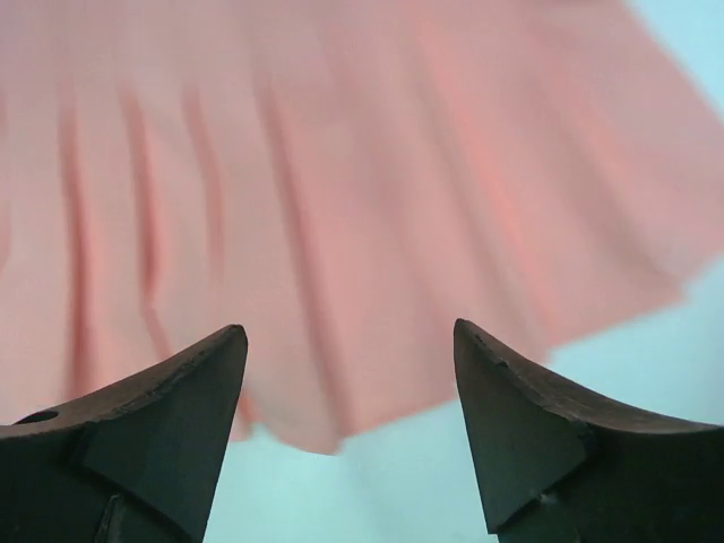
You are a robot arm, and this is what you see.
nearer of point x=113, y=312 and point x=647, y=183: point x=647, y=183
greater camera distance (point x=705, y=45, point x=513, y=447): point x=705, y=45
camera-nearest of point x=542, y=167 and point x=46, y=268: point x=542, y=167
real distance point x=113, y=312 to point x=563, y=213: 322 millimeters
Distance (point x=46, y=268, point x=705, y=45): 461 millimeters
point x=563, y=213 distance to camera: 285 millimeters
direct distance point x=542, y=167–point x=647, y=183: 67 millimeters
